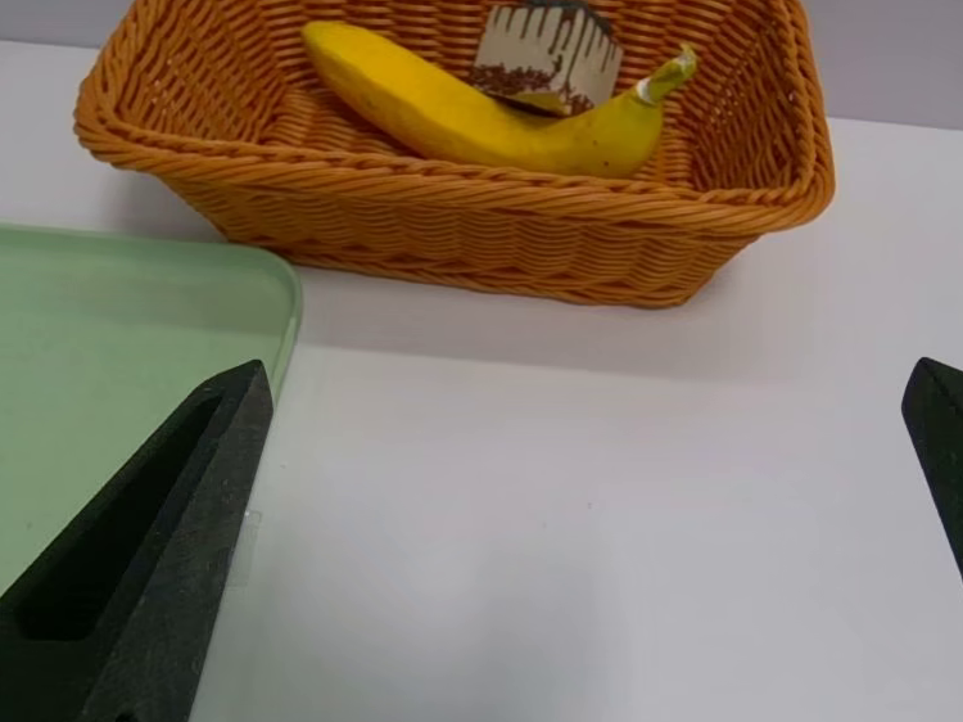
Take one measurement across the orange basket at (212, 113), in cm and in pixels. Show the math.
Actual span ≈ 29.0 cm
Opposite edges: (76, 131), (826, 131)
Span in pixels = 826 - 76 = 750 px
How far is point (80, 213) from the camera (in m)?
0.404
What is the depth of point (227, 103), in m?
0.409
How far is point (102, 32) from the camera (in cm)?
47.7
